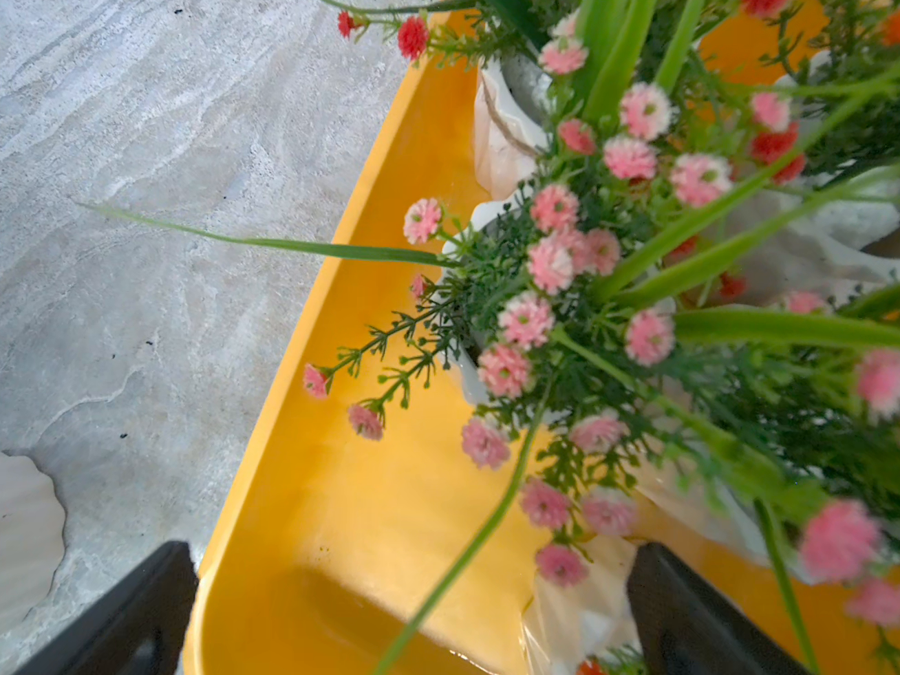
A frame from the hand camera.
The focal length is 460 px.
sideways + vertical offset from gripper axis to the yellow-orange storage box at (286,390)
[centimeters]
left 5.7 centimeters, down 3.0 centimeters
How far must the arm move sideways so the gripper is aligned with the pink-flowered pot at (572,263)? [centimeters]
right 3.2 centimeters
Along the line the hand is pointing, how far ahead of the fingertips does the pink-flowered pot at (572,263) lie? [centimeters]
approximately 3.1 centimeters
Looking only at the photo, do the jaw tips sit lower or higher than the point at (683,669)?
higher
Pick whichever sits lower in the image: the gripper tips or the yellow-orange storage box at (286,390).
the gripper tips
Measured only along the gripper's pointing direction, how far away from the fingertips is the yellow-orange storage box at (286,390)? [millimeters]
approximately 96 millimeters
